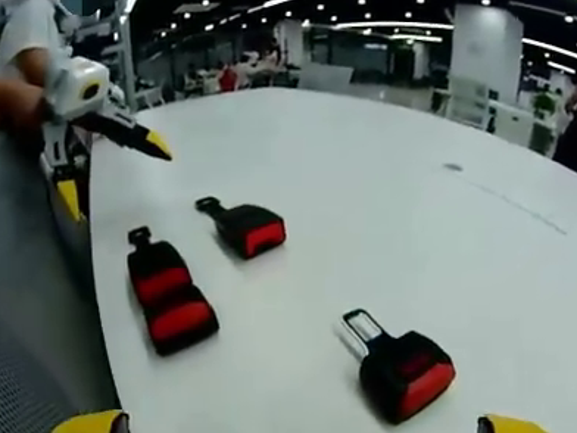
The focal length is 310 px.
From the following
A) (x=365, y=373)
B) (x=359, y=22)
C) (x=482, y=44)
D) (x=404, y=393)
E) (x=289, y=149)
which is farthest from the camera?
(x=359, y=22)

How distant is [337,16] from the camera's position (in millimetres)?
5240

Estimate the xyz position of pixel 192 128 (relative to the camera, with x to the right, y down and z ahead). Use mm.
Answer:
(-284, -268, 879)

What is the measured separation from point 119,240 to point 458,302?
1.248ft

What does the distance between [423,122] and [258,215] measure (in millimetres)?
835

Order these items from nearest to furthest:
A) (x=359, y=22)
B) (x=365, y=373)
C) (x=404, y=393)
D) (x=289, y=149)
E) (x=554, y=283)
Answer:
(x=404, y=393)
(x=365, y=373)
(x=554, y=283)
(x=289, y=149)
(x=359, y=22)

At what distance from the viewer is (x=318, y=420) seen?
0.527 feet

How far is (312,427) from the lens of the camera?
0.511ft

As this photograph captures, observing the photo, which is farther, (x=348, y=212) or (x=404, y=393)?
(x=348, y=212)

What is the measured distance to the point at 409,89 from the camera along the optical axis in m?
4.955

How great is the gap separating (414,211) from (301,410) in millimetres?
304

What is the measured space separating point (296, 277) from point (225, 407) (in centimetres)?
13.7

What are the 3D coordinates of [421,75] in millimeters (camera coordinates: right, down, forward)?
(2368, -2646, 4928)

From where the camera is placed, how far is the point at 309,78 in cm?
173.5

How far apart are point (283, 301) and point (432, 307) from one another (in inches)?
5.11

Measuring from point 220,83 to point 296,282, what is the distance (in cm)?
585.2

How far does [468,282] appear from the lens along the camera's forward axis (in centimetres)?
26.7

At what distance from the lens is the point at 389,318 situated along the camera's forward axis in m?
0.233

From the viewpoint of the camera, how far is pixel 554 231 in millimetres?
359

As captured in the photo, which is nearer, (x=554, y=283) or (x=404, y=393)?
(x=404, y=393)

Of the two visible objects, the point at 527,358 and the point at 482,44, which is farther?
the point at 482,44

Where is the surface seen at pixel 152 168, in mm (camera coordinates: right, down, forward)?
(-268, -102, 576)

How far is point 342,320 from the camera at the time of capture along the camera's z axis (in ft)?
0.764
